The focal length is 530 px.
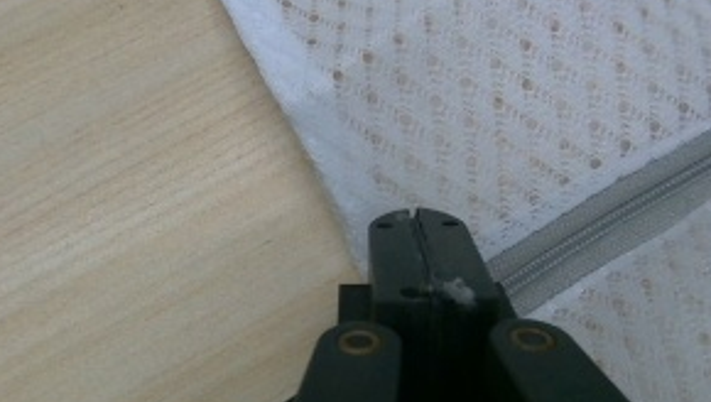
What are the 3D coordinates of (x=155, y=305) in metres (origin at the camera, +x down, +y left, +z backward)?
(0.022, 0.042, -0.113)

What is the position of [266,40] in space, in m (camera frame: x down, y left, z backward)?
(-0.037, 0.020, -0.124)

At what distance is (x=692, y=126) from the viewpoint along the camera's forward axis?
4.91 inches

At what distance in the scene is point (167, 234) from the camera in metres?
0.116

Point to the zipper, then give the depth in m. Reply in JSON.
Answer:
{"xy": [646, 187], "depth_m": 0.122}

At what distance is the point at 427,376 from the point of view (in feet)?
0.233

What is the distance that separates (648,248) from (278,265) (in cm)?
8.5

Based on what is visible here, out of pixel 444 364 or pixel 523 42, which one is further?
pixel 523 42

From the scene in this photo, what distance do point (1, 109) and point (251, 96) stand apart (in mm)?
55

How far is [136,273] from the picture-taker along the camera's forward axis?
0.373 ft

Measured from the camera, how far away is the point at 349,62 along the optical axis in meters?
0.124

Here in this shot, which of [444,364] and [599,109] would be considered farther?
[599,109]

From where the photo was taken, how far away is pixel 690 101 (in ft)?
0.413

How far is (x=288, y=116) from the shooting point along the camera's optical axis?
12.1cm

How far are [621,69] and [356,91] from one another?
0.064 metres

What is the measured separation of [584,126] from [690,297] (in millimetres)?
47

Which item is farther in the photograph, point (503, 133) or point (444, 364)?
point (503, 133)

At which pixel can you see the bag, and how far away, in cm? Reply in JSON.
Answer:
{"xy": [501, 104], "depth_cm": 12.4}

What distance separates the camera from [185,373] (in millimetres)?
111
